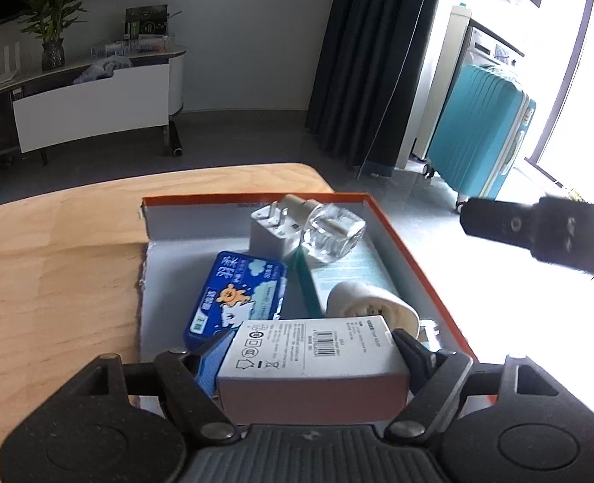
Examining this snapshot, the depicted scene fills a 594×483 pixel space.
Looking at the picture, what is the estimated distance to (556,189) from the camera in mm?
1769

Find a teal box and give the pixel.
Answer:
(349, 269)

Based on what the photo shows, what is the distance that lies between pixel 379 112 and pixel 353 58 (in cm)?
28.9

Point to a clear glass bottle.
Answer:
[334, 237]

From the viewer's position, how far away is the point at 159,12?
993mm

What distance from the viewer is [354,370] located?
11.0cm

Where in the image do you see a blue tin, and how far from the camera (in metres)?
(237, 299), 0.201 metres

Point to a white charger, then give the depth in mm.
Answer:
(269, 237), 238 mm

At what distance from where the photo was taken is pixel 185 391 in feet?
0.24

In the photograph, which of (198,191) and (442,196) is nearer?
(198,191)

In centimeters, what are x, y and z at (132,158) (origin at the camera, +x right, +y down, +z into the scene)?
(-66.6, -34.1, 115.6)

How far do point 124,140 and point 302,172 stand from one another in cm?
119.1

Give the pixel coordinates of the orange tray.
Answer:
(415,264)

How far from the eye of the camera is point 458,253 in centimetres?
102.2

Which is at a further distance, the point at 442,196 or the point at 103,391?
the point at 442,196

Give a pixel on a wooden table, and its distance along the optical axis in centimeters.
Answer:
(48, 259), 25.2 centimeters

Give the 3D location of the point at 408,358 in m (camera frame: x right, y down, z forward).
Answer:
(0.042, 0.044, 0.110)

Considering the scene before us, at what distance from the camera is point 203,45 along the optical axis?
3.983 ft

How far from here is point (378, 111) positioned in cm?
112.6

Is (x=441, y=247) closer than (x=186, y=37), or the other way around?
(x=441, y=247)

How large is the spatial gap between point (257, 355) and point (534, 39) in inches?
115.76

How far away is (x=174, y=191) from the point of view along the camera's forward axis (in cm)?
36.6

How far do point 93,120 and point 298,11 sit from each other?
1.01 m
